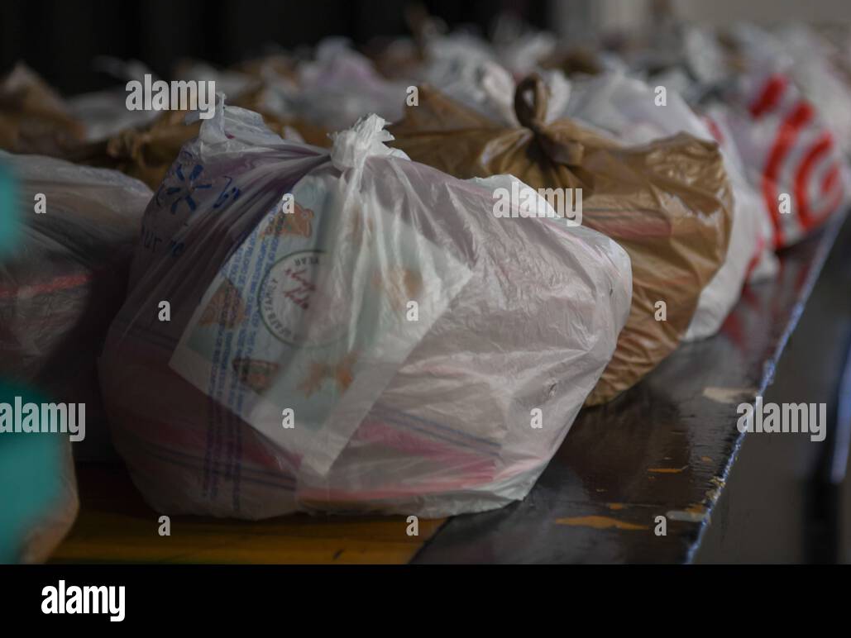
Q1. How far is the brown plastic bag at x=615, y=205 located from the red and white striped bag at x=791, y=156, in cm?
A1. Somewhere around 75 centimetres.

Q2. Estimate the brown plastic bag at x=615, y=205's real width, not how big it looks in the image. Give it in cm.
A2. I'd estimate 29 centimetres.

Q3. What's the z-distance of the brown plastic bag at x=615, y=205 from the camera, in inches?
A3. Around 61 inches.

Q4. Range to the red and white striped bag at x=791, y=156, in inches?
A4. Around 89 inches.

